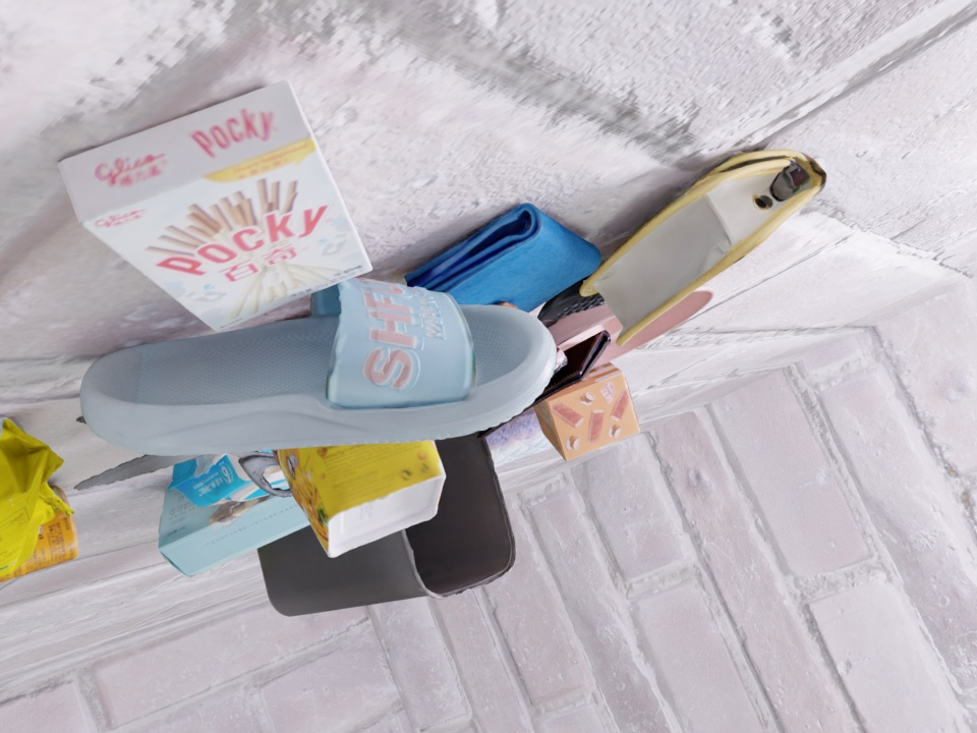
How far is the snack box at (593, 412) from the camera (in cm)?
106.5
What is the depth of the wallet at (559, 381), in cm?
83.2
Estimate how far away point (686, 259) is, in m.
0.646
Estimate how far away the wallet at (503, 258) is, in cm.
60.2
